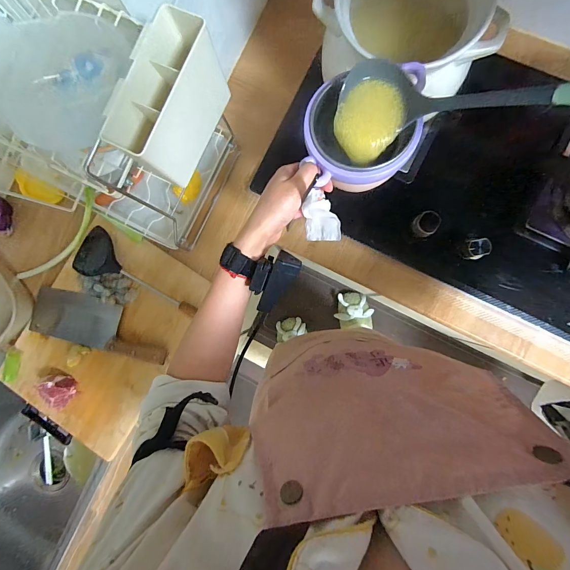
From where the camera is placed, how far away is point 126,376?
617mm

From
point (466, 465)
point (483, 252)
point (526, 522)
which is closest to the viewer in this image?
point (526, 522)

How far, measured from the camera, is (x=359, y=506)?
0.664 feet

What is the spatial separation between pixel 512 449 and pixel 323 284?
108.5 cm

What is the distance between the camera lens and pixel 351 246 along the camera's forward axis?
595 mm

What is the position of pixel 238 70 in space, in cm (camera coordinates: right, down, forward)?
(-9.1, -42.3, 61.4)

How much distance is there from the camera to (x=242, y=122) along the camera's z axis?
61.0 centimetres

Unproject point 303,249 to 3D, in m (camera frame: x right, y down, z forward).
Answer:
(0.036, -0.069, 0.613)

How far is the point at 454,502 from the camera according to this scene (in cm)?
19.9

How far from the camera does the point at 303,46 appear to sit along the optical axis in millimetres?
607

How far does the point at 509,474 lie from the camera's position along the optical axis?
0.206 metres

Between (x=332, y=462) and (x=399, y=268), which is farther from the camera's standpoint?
(x=399, y=268)

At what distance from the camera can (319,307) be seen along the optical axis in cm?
133.1

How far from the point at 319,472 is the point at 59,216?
0.696 meters

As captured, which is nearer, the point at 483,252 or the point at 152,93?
the point at 152,93

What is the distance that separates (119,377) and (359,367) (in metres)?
0.491

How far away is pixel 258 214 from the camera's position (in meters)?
0.347

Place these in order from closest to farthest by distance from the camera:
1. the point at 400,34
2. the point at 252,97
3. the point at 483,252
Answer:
the point at 400,34, the point at 483,252, the point at 252,97

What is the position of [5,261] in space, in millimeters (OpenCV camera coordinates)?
(-586, -50, 649)

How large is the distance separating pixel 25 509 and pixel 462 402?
1172mm

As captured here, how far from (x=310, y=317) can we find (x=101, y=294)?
34.70 inches

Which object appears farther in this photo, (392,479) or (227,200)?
(227,200)

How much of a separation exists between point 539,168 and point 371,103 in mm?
406
